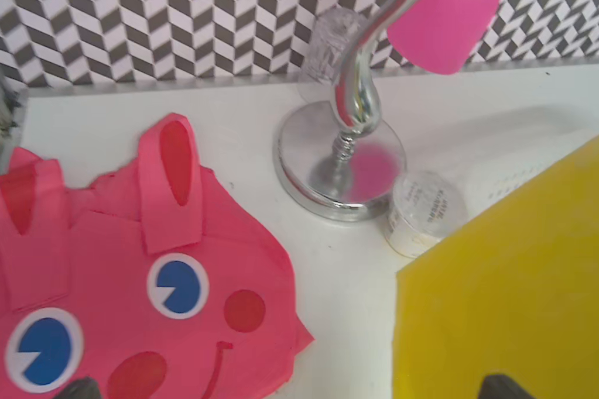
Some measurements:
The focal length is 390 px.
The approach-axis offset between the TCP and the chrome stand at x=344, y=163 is 308 mm.
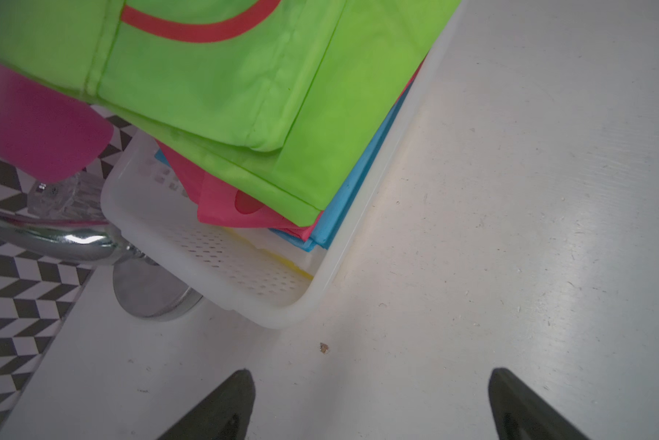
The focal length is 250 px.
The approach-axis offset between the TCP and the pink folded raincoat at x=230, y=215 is 106 mm.
